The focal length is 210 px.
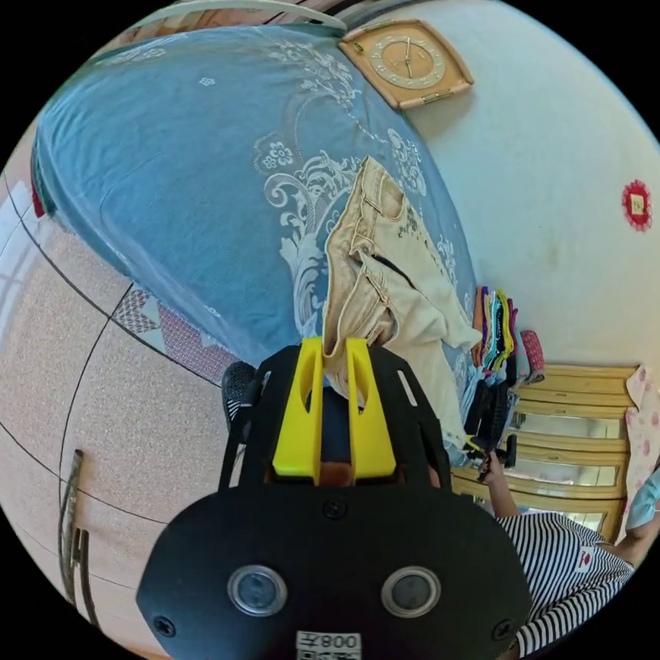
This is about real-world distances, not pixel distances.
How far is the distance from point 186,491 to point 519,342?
97.06 inches

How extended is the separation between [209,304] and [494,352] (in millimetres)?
1506

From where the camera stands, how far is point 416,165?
2.250ft

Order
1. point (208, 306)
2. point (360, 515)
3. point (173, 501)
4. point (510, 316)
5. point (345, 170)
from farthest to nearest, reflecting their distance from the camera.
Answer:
point (510, 316) → point (173, 501) → point (345, 170) → point (208, 306) → point (360, 515)

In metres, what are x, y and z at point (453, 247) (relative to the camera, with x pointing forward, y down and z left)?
(0.933, -0.429, -0.617)

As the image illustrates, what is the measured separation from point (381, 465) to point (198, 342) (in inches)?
35.03

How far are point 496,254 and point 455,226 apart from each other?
436mm

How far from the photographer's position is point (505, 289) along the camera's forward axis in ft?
4.174

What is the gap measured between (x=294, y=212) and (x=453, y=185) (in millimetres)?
1137

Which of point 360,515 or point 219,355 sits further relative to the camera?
point 219,355

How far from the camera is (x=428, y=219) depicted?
2.369 ft

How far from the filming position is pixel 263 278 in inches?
10.88

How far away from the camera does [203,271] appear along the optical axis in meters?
0.229

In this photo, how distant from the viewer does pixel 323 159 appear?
0.353m

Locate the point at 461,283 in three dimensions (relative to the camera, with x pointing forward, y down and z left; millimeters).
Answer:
(1020, -264, -707)

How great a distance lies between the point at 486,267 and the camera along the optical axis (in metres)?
1.231

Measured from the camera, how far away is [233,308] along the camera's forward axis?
0.269 metres

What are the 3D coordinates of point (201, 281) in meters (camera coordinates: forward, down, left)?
(0.233, -0.062, 0.157)

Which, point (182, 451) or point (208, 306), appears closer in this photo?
point (208, 306)

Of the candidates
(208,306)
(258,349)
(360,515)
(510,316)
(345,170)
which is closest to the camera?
(360,515)

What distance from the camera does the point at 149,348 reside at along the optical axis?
0.628 metres

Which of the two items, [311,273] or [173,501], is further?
[173,501]

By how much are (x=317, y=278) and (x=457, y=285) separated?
0.928 meters
